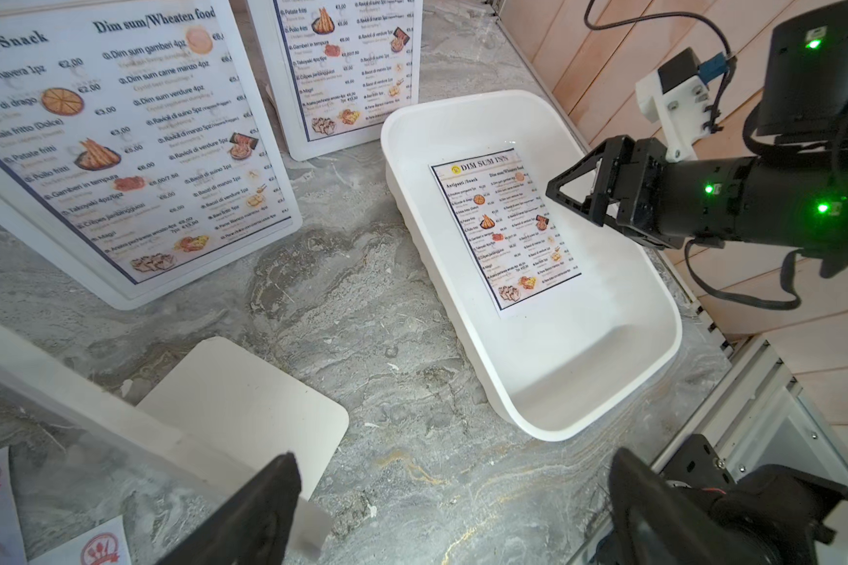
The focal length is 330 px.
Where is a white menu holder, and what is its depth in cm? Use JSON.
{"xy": [341, 75], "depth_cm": 33.3}
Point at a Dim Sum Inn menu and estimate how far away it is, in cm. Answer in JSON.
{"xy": [130, 143], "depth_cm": 20.9}
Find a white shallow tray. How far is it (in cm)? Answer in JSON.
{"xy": [559, 360], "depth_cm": 38.4}
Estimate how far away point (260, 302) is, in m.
0.32
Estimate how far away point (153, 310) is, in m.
0.29
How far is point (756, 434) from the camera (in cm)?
42.5
